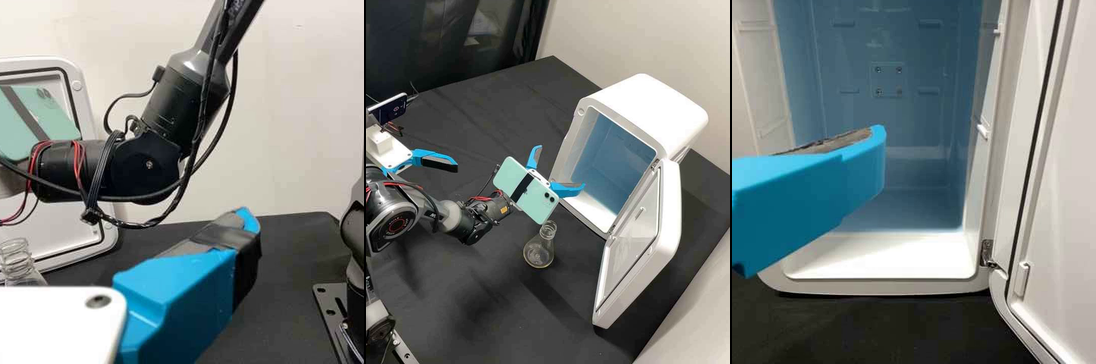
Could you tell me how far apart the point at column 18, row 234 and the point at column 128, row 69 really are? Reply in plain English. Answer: I get 37.9 cm.
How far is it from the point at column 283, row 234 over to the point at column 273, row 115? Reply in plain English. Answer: Straight line: 24.7 cm.
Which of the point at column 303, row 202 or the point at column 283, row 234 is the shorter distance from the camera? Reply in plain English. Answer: The point at column 283, row 234, I think.
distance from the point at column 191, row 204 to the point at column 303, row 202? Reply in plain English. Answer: Roughly 25.1 cm in a straight line.
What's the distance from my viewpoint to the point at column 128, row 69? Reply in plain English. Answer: The depth is 69.8 cm.
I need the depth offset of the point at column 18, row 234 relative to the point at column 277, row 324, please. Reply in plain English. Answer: By about 20.7 cm.
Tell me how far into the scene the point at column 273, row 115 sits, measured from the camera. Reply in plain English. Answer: Maybe 70.5 cm.
